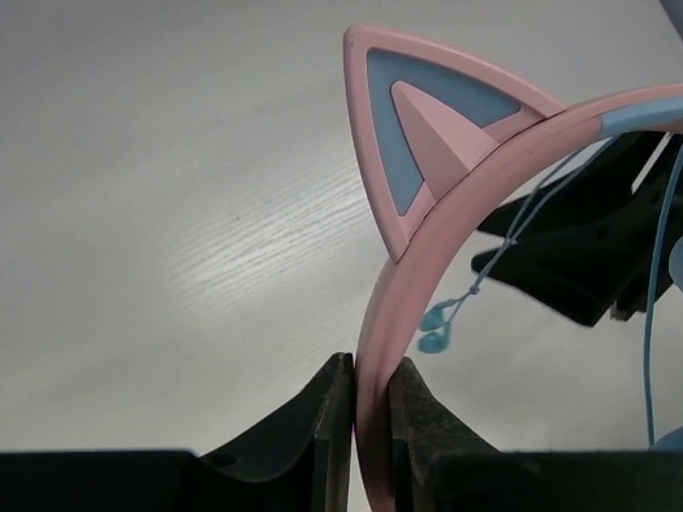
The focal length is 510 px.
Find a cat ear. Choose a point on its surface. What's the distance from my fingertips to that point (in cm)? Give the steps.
Where the fingertips would meet: at (371, 364), depth ≈ 14.9 cm
Cat ear: at (432, 109), depth ≈ 11.6 cm
Ahead = object depth - fingertip depth = 11.6 - 14.9 = -3.3 cm
Right of the fingertips ≈ 1.5 cm
Down from the fingertips ≈ -6.2 cm
Distance = √(ahead² + right² + down²) = √((-3.3)² + 1.5² + (-6.2)²) = 7.2 cm
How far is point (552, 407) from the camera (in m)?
0.495
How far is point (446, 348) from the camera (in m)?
0.469
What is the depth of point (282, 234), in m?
0.438
